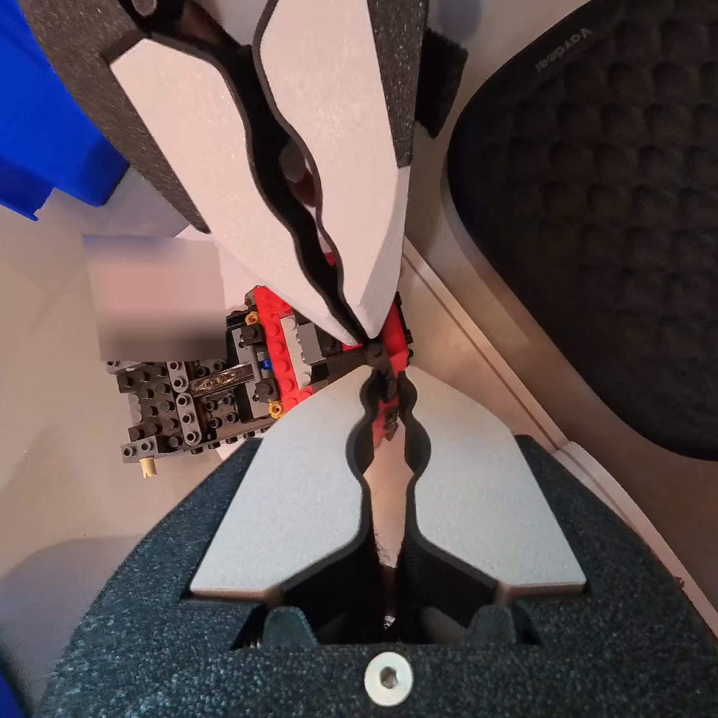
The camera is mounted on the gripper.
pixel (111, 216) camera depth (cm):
22.4
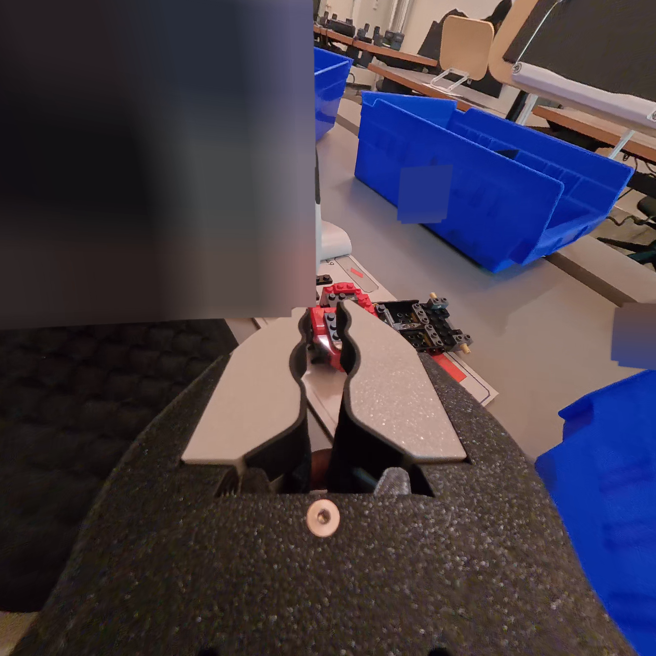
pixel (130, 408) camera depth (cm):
13.5
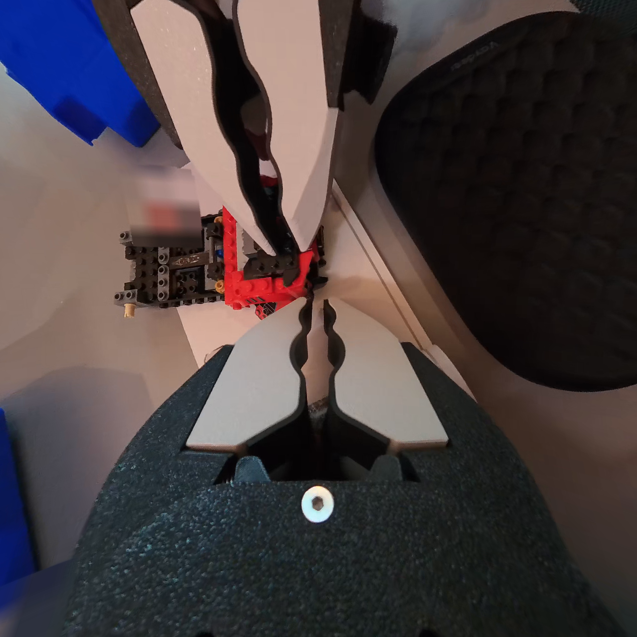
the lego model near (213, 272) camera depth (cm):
14.9
